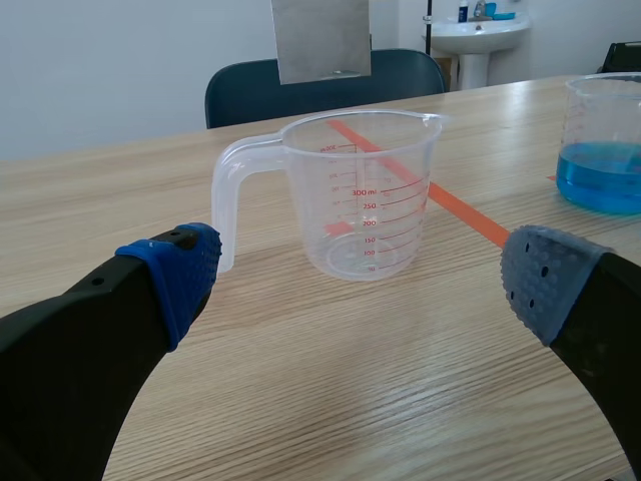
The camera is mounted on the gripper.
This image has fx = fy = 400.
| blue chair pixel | (240, 90) |
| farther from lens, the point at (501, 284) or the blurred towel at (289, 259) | not in the image |
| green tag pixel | not visible |
